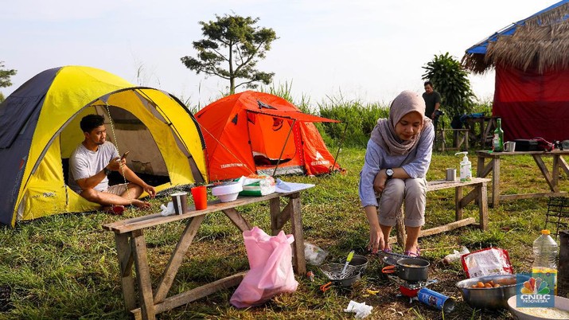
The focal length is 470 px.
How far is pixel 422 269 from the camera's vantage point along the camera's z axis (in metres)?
2.71

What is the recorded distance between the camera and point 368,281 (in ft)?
9.75

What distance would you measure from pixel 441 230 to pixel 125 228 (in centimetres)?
268

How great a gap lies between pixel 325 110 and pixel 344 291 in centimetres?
1058

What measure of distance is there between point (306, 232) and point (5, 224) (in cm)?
289

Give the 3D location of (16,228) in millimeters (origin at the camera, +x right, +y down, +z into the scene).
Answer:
(-2564, 651, 4500)

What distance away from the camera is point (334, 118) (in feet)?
42.4

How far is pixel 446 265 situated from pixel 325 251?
2.78 feet

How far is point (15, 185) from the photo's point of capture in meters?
4.55

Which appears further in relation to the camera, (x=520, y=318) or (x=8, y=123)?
(x=8, y=123)

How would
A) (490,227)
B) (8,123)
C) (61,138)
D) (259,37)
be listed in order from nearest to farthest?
(490,227)
(8,123)
(61,138)
(259,37)

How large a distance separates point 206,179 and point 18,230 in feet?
8.34

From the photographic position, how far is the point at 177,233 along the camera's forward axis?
13.5 ft

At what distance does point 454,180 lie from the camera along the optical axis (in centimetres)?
409

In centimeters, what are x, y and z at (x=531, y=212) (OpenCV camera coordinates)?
(241, 52, 459)

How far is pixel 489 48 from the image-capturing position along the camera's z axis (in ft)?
34.5

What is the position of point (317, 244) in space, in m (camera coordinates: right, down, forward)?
(0.26, 0.68, 3.79)

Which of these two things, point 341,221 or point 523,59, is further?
point 523,59

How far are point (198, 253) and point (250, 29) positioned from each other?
90.0 feet

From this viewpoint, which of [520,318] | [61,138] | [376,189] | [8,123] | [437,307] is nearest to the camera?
[520,318]

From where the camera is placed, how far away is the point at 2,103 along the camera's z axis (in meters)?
5.46

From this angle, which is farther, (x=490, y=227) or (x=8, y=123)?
(x=8, y=123)

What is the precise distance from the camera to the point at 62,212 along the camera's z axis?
486cm
